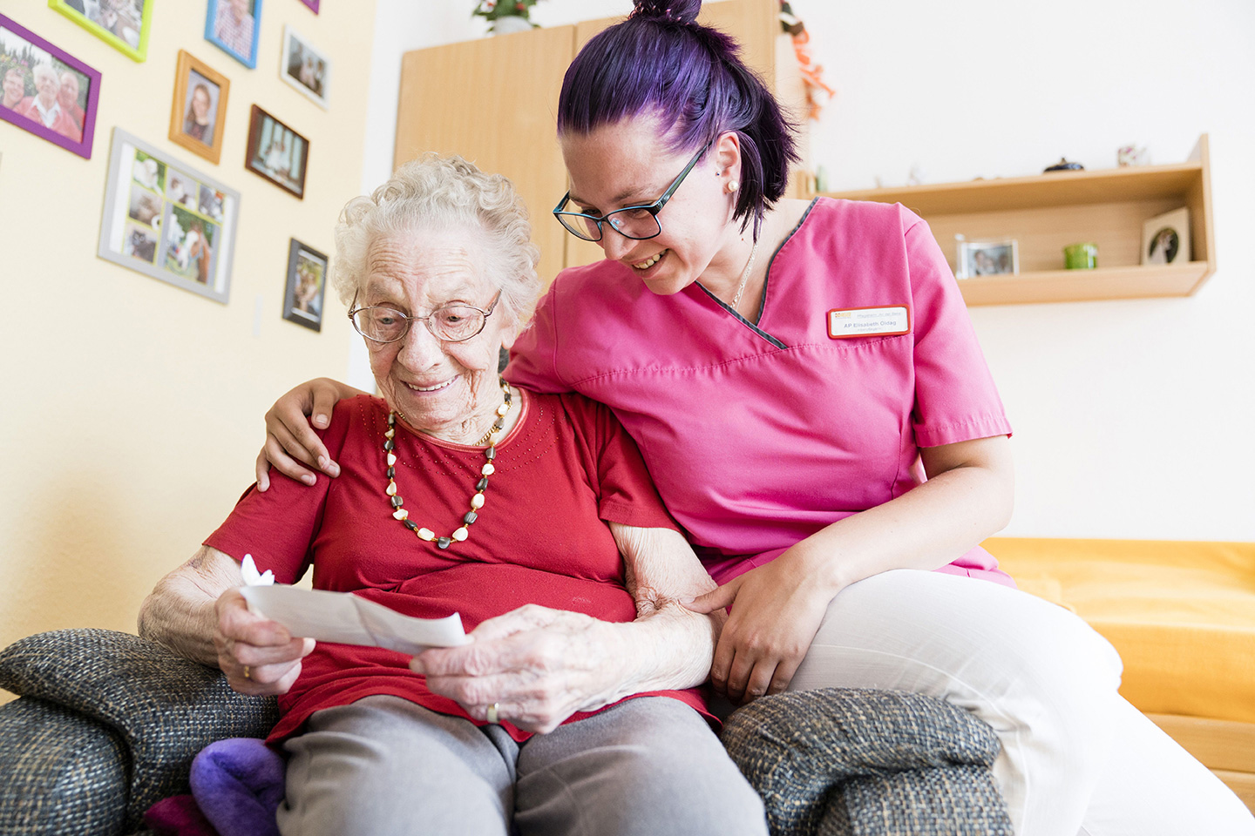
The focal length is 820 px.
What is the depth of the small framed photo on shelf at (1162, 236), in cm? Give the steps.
Edge pixels: (1165, 213), (1165, 264)
Real size ~ 17.7 cm
Size in the image = 264 - 213 = 51 px
Distance from the camera = focal length * real size / size in the image = 820 * 17.7 / 51 = 284.6 cm
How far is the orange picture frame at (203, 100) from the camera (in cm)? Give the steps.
Edge pixels: (180, 50), (217, 163)
Real size ~ 31.7 cm
Size in the image = sqrt((217 - 180)**2 + (163 - 50)**2) = 119 px
Distance from the camera = focal length * real size / size in the image = 820 * 31.7 / 119 = 218.4 cm
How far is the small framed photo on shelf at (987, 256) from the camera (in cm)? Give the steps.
Edge pixels: (956, 257), (1018, 257)
Real size ~ 23.3 cm
Size in the image = 1018 - 956 = 62 px
Distance from the camera = focal length * real size / size in the image = 820 * 23.3 / 62 = 308.2 cm
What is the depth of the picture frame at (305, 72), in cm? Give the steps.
Edge pixels: (286, 25), (326, 109)
Real size ~ 29.7 cm
Size in the image = sqrt((326 - 286)**2 + (109 - 25)**2) = 93 px
Distance from the camera = focal length * real size / size in the image = 820 * 29.7 / 93 = 261.9 cm
